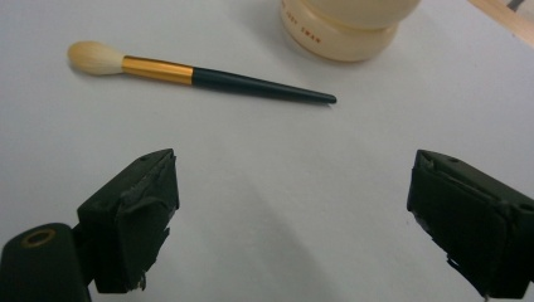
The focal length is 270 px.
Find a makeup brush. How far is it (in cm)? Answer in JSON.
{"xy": [93, 57], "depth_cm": 17.6}
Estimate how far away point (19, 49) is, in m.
0.18
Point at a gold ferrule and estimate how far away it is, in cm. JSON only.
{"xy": [164, 71], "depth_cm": 18.4}
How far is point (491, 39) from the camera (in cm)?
28.4
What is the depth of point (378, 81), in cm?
22.8
